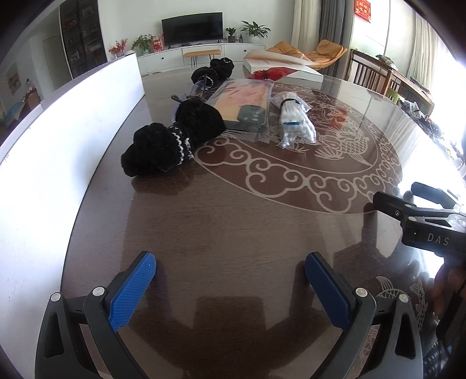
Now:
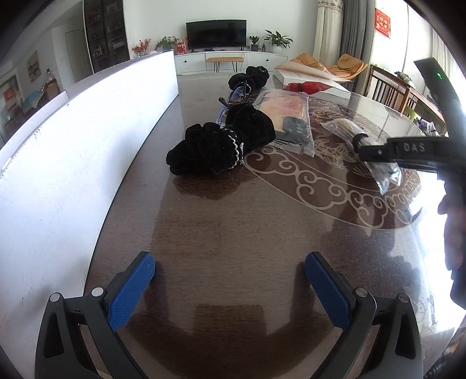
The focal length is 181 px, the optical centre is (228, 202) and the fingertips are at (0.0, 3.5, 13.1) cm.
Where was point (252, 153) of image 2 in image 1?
[204, 147]
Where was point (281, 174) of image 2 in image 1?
[231, 165]
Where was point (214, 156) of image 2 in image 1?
[158, 155]
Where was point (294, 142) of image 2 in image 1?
[249, 130]
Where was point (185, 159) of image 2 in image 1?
[133, 161]
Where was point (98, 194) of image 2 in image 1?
[66, 201]
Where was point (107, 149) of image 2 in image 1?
[71, 158]
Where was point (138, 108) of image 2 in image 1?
[99, 116]
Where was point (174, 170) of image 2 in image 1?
[127, 172]
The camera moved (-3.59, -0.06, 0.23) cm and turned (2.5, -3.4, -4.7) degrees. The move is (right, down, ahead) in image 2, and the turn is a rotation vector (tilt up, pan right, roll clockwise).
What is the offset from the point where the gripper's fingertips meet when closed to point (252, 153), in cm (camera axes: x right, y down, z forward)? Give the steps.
In image 1: (204, 147)
Lens distortion: small
Without the rotation = (204, 147) rotated by (-2.5, 3.4, 4.7) degrees = (219, 154)
Parallax in x = 219 − 252 = -33 px
Pixels from centre = 219 − 228 = -9 px
Depth = (focal length × move right − pixels from centre × move ahead) ÷ parallax = (181 × (-3.59) − (-9) × 0.23) ÷ (-33) = (-649.79 − (-2.07)) ÷ (-33) = -647.72 ÷ (-33) = 19.6 cm
Right of the camera = (x − centre x) × depth ÷ focal length = (252 − 228) × 19.6 ÷ 181 = 2.6 cm
Down from the camera = (y − centre y) × depth ÷ focal length = (153 − 202) × 19.6 ÷ 181 = -5.3 cm
From the fingertips = (right, down, depth) − fingertips = (2.6, -5.3, 19.6) − (0.0, 3.5, 13.1) = (2.6, -8.8, 6.5) cm
Between the fingers? no
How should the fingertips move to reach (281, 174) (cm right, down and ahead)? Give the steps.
In image 1: (231, 165)
Lens distortion: small
Without the rotation = (231, 165) rotated by (-2.5, 3.4, 4.7) degrees = (244, 174)
Parallax in x = 244 − 281 = -37 px
Pixels from centre = 244 − 228 = 16 px
Depth = (focal length × move right − pixels from centre × move ahead) ÷ parallax = (181 × (-3.59) − 16 × 0.23) ÷ (-37) = (-649.79 − 3.68) ÷ (-37) = -653.47 ÷ (-37) = 17.7 cm
Right of the camera ≈ 5.4 cm
Down from the camera ≈ -2.8 cm
From the fingertips = (right, down, depth) − fingertips = (5.4, -2.8, 17.7) − (0.0, 3.5, 13.1) = (5.4, -6.3, 4.6) cm
Between the fingers? no
